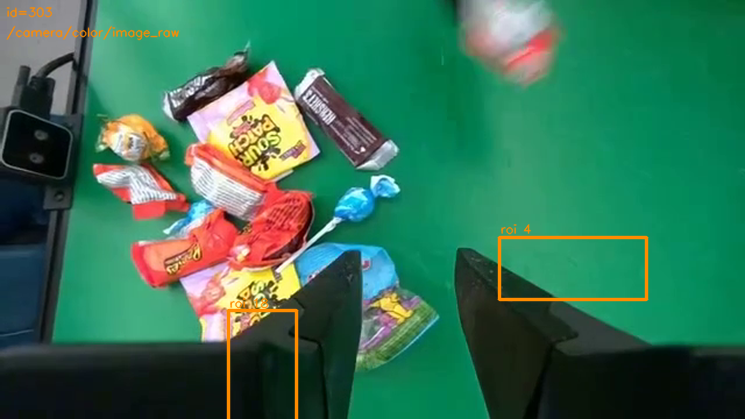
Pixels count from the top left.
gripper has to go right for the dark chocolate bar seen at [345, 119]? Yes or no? No.
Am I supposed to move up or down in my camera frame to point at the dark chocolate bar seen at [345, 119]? Should be up.
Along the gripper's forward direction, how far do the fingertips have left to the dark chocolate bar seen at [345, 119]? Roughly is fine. Approximately 17 cm.
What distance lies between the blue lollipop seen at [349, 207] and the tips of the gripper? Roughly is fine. Approximately 13 cm.
